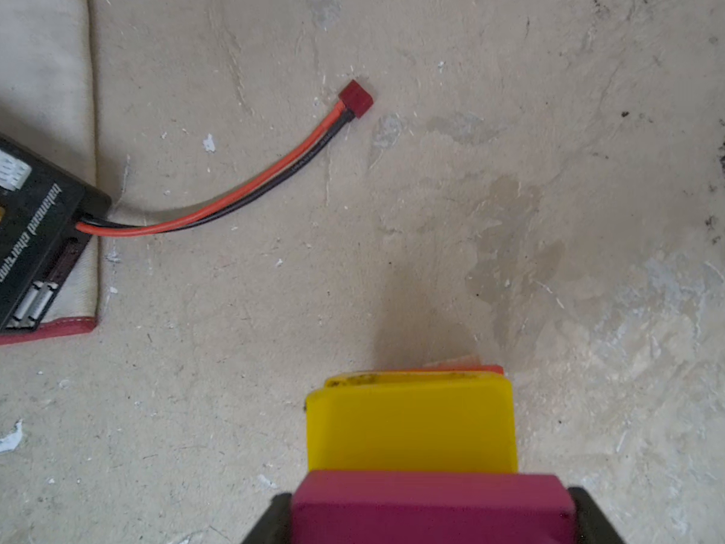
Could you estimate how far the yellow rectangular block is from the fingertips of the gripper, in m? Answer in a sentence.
The yellow rectangular block is located 0.024 m from the end effector's fingertips.
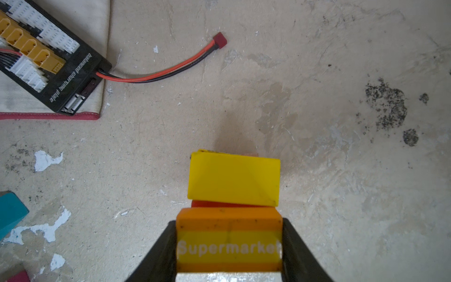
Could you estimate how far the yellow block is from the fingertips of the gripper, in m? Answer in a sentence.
The yellow block is located 0.028 m from the end effector's fingertips.
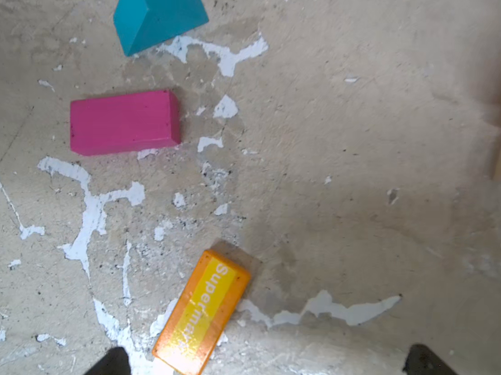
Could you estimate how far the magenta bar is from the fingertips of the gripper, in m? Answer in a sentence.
The magenta bar is located 0.145 m from the end effector's fingertips.
